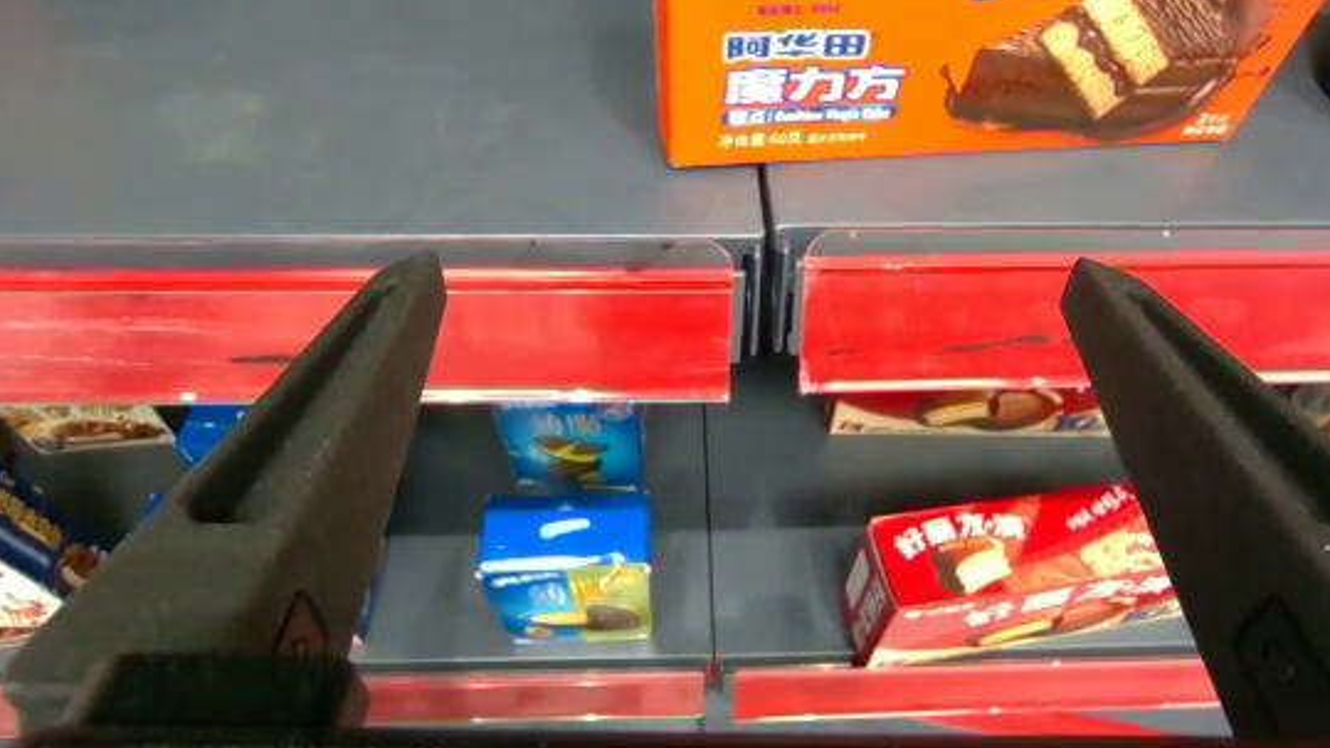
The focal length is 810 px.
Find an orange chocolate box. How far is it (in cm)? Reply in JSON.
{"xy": [1030, 11], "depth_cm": 20.8}
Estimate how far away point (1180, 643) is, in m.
0.531
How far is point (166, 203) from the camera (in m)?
0.230
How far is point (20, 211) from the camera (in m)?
0.226
